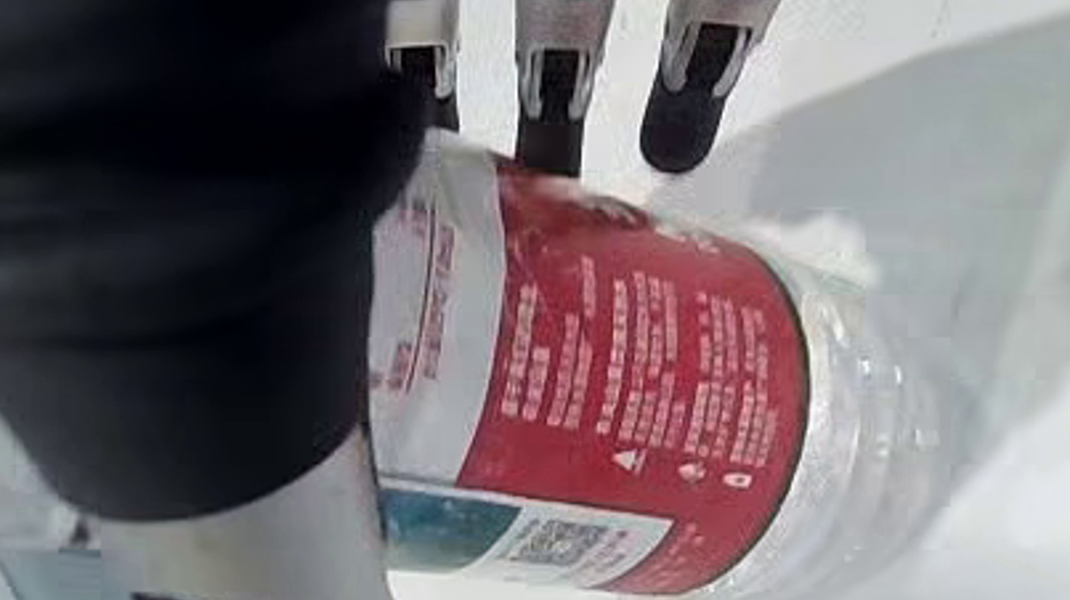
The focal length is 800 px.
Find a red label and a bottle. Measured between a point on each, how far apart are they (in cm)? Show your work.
Red label: at (649, 351), depth ≈ 9.8 cm
Bottle: at (627, 404), depth ≈ 9.6 cm
Gap in the image plane ≈ 0.7 cm
Depth gap = 9.8 − 9.6 = 0.2 cm
Distance = √(gap in the image plane² + depth gap²) = √(0.7² + 0.2²) = 0.7 cm
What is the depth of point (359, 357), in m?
0.061
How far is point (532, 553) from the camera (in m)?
0.102
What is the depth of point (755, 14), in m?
0.119
